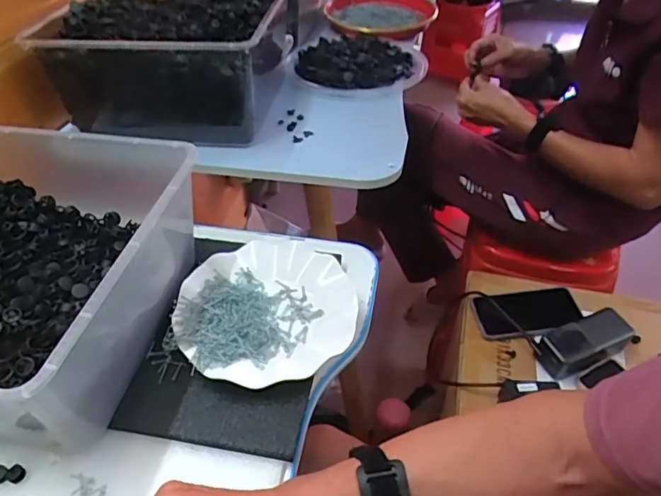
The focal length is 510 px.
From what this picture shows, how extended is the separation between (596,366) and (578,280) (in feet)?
0.78

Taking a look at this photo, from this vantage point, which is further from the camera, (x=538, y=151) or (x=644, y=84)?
(x=538, y=151)

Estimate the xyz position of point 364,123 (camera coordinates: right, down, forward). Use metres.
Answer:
(0.050, -0.183, 0.754)

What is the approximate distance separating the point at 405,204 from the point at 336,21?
0.41 meters

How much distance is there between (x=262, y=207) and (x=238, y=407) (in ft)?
3.21

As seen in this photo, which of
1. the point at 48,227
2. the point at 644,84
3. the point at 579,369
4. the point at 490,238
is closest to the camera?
the point at 48,227

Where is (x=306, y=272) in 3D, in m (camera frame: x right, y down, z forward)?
(-0.027, 0.028, 0.579)

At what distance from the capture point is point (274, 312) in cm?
54.4

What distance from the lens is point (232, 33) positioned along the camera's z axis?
2.265 ft

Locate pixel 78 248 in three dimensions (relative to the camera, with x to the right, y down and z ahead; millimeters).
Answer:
(-283, 0, 576)

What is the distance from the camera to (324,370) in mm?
487

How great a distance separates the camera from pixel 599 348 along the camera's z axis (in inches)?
28.16

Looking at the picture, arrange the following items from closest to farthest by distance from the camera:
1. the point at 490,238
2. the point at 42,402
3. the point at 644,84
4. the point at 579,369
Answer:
the point at 42,402, the point at 644,84, the point at 579,369, the point at 490,238

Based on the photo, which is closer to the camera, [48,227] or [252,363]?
[252,363]

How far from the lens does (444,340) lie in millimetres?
1174

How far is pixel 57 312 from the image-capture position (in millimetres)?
517

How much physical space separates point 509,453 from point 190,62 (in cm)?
54.3

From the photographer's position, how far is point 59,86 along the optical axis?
2.210ft

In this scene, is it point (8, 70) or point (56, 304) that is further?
point (8, 70)

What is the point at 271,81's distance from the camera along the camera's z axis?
82.2cm

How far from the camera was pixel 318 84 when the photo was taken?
0.83m

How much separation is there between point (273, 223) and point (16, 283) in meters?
0.95

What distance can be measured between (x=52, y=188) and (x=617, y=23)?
0.84m
